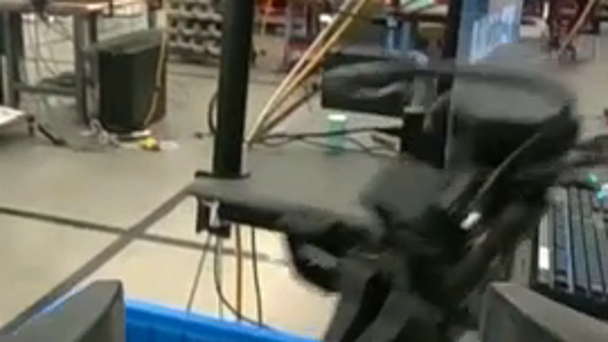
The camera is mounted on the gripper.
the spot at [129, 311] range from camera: 63 centimeters
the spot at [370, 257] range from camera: 44 centimeters
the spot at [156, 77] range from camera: 443 centimeters
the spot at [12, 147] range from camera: 420 centimeters
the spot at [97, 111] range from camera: 437 centimeters
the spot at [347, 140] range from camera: 136 centimeters
